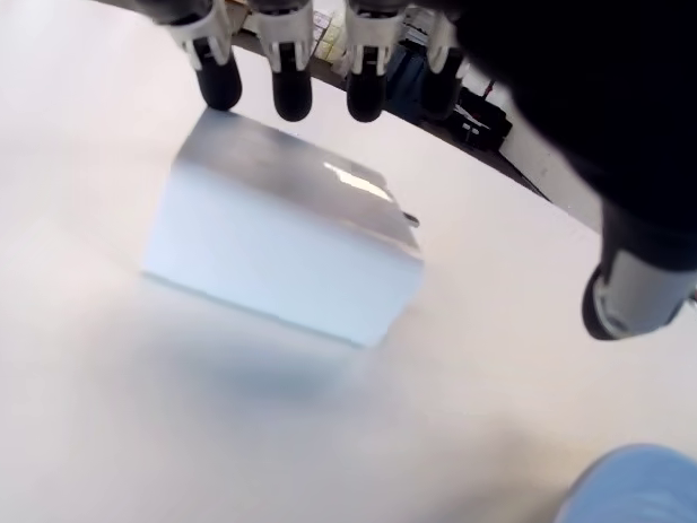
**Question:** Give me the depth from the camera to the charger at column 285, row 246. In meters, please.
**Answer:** approximately 0.080 meters

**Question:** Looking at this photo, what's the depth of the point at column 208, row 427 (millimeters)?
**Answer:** approximately 62 millimeters

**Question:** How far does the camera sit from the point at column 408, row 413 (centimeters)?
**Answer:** approximately 8.4 centimeters

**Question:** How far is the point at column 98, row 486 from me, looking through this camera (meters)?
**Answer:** approximately 0.045 meters

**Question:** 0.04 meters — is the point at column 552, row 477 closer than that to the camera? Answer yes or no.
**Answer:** no

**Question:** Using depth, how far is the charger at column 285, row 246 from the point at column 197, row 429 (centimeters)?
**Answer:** approximately 3.4 centimeters

